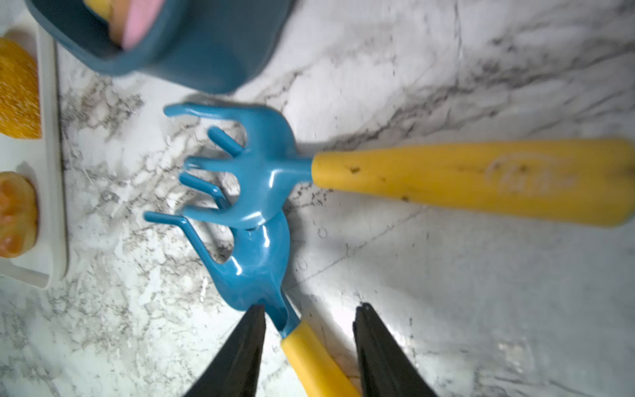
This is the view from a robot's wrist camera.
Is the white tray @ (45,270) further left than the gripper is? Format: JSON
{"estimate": true}
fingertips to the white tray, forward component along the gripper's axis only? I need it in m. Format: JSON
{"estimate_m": 0.15}
